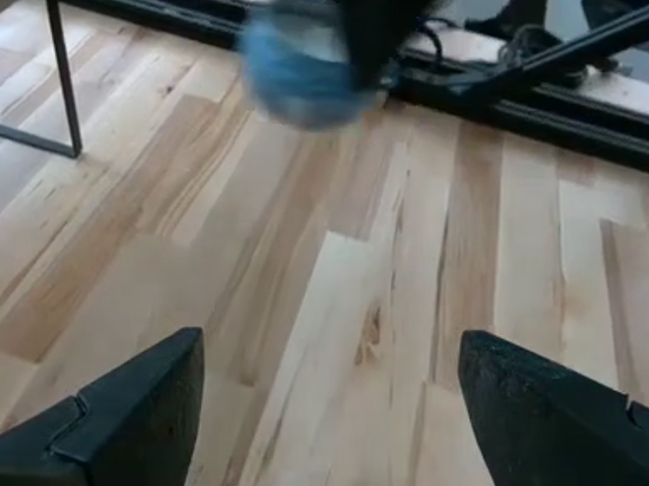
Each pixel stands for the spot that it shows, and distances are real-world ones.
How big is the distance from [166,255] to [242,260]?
2.08 inches

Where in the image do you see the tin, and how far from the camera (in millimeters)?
[299,72], 217 millimeters

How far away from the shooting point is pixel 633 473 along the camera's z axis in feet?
0.205

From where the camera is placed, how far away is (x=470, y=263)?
1.397 feet

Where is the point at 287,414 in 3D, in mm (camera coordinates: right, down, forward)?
(-22, 101, 316)

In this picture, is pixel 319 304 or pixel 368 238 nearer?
pixel 319 304

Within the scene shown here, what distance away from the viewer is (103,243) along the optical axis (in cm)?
37.0

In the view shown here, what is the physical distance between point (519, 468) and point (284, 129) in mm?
434

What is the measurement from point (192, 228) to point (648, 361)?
0.340 m

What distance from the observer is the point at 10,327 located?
0.315 m

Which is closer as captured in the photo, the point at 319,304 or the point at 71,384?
the point at 71,384

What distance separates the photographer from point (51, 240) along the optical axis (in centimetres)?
36.3

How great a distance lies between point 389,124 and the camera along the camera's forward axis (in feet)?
1.732

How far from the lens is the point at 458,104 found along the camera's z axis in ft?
1.802

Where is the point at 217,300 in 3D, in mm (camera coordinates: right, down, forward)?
(-72, 39, 358)

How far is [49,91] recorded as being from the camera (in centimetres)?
46.6

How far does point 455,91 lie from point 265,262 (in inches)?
10.98

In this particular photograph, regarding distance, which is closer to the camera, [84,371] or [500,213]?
[84,371]
